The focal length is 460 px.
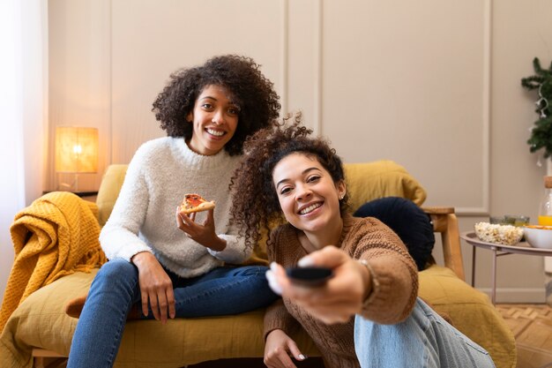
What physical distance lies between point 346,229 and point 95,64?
2091 millimetres

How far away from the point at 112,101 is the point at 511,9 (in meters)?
2.44

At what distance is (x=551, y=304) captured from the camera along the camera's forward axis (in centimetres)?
213

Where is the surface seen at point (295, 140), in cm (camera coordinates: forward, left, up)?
(129, -6, 12)

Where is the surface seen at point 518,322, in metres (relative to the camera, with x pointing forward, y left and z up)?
(2.46, -1.30, -0.74)

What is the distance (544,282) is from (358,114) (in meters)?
1.55

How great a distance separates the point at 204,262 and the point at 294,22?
1738 mm

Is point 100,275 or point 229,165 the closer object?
point 100,275

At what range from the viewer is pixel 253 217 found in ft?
4.50

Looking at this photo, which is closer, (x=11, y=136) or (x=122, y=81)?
(x=11, y=136)

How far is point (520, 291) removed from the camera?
286 centimetres

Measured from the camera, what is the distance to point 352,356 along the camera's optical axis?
1168 mm

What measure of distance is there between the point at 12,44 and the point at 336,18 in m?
1.73

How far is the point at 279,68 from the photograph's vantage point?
9.00 feet

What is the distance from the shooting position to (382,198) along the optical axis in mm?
1856

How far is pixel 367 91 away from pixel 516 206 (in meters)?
1.16

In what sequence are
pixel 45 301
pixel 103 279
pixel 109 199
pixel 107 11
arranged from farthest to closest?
pixel 107 11, pixel 109 199, pixel 45 301, pixel 103 279

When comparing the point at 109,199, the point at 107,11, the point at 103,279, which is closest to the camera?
the point at 103,279

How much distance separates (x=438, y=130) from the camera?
2.79 metres

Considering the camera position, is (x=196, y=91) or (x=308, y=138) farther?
(x=196, y=91)

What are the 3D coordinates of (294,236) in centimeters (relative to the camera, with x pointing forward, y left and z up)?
(130, -5, -15)

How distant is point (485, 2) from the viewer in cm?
276

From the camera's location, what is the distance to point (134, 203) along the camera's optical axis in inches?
57.2
